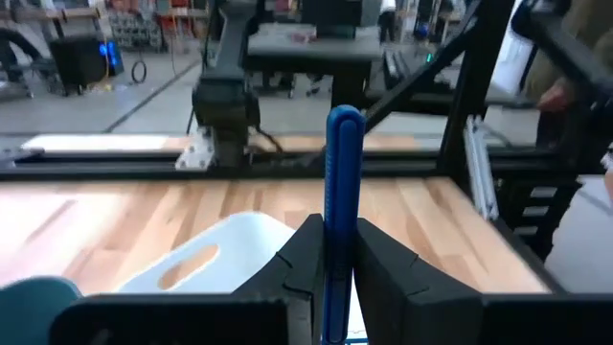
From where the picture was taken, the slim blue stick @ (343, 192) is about 9.2 centimeters away.
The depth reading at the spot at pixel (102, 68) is 369.8 centimeters.
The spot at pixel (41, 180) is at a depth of 46.2 centimeters.
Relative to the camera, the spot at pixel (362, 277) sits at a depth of 8.7 centimeters.
